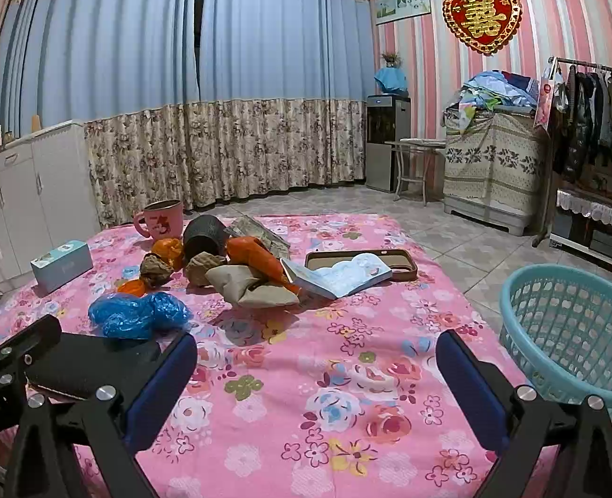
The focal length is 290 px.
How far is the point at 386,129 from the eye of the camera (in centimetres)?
268.3

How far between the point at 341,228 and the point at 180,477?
18.01 inches

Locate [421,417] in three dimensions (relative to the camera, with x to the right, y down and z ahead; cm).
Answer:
(8.1, 12.0, 17.0)

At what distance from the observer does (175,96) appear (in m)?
1.949

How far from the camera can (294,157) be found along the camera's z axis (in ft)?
9.039

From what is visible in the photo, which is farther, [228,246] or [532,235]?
[532,235]

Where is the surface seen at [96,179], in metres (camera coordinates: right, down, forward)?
(-1.634, -0.535, 1.787)

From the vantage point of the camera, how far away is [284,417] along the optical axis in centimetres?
18.0

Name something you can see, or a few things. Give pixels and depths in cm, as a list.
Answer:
- pink flowery cloth [314, 409]: 18.6 cm

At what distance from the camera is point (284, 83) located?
7.903 ft

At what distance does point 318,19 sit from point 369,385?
3.208m

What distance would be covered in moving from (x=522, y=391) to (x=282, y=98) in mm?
2822

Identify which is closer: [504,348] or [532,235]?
[504,348]

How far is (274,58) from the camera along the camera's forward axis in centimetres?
226.9

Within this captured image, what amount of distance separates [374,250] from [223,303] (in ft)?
0.740

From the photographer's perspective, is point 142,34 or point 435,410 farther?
point 142,34

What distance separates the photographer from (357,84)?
2752 mm

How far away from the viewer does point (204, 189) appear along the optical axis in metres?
2.368
